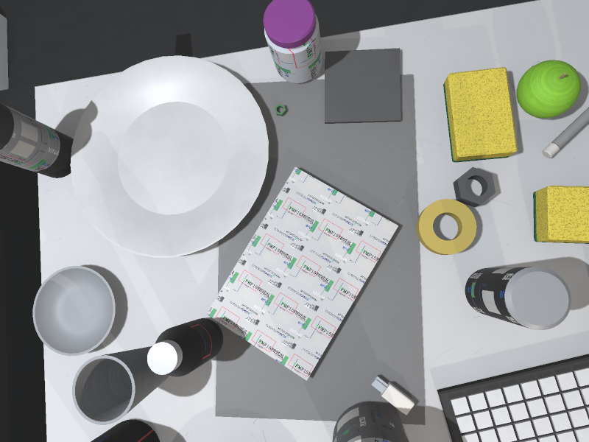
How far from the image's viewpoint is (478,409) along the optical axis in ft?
1.517

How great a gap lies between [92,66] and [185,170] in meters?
1.223

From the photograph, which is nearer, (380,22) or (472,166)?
(472,166)

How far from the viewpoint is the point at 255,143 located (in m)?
0.526

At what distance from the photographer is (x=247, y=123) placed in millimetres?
532

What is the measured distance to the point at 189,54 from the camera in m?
1.473

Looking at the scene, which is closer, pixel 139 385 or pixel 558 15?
pixel 139 385

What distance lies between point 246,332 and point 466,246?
0.885ft

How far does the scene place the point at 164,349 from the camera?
0.406m

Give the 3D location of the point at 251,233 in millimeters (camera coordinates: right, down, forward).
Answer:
(-53, 16, 530)

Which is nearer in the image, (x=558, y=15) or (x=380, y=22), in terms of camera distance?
(x=558, y=15)

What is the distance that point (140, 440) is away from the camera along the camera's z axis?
1.577 ft

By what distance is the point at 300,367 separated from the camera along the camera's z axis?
1.612 feet

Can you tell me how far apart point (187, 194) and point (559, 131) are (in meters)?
0.453

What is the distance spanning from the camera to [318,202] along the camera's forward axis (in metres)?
0.511

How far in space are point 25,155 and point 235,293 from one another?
0.941ft

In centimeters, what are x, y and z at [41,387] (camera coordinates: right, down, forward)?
(-43.8, 28.9, 74.3)
